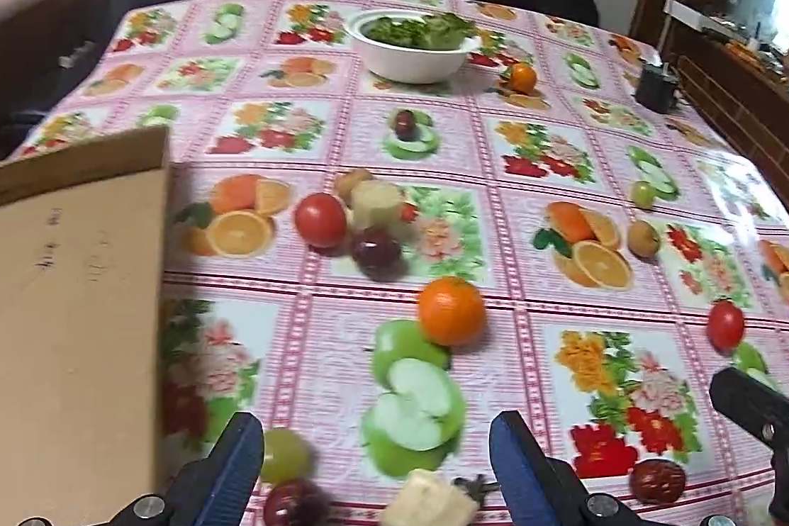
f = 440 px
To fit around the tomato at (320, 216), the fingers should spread 3.1 centimetres.
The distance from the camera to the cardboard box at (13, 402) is 17.3 centimetres.
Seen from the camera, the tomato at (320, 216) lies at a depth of 25.2 centimetres.
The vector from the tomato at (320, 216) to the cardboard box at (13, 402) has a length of 21.0 centimetres.
